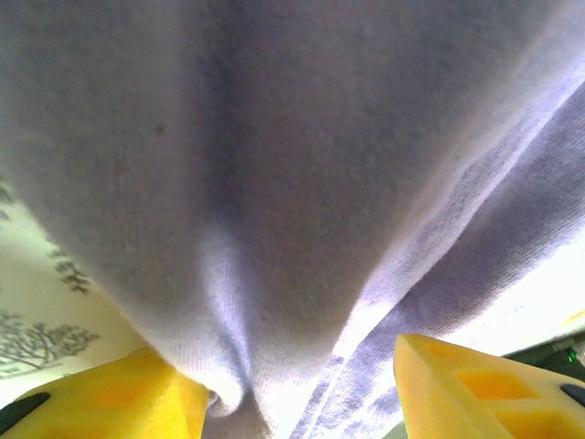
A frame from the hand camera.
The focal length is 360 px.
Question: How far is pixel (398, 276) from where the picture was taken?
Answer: Around 9.1 centimetres.

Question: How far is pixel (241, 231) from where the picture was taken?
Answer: About 6.5 centimetres.

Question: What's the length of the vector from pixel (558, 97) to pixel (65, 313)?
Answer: Estimated: 10.4 centimetres.

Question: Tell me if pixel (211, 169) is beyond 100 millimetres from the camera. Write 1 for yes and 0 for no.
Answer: 0

